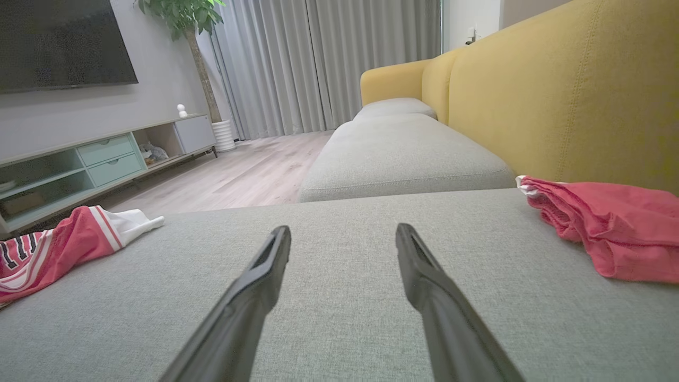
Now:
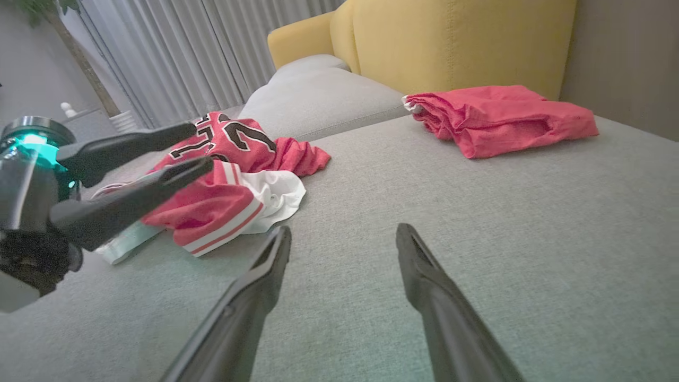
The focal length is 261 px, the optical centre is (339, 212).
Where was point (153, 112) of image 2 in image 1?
[247, 124]
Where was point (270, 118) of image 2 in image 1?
[356, 158]
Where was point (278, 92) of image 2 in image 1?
[365, 132]
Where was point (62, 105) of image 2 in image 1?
[178, 106]
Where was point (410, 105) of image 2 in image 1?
[528, 189]
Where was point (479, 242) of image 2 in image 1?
out of view
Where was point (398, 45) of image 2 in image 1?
[502, 107]
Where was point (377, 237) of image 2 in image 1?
hidden
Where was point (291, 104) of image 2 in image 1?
[378, 148]
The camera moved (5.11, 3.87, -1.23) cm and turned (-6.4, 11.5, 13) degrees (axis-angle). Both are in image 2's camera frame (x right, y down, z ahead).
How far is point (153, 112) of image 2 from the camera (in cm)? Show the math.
Same point in image 1: (247, 124)
Lens distortion: small
Corrected for the turn = (247, 124) rotated by (6.4, -11.5, -13) degrees = (152, 112)
Shift in x = 152 − 153 = -1 px, too small to triangulate
Depth ≈ 342.1 cm
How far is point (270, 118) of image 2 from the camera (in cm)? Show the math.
Same point in image 1: (356, 158)
Lens distortion: small
Corrected for the turn = (356, 158) rotated by (6.4, -11.5, -13) degrees = (287, 130)
Shift in x = 287 − 270 = 17 px
Pixels from centre = 287 − 339 = -52 px
Depth = (focal length × move right − pixels from centre × move ahead) ÷ shift = (261 × 5.11 − (-52) × (-1.23)) ÷ 17 = (1333.71 − 63.96) ÷ 17 = 1269.75 ÷ 17 = 74.7 cm
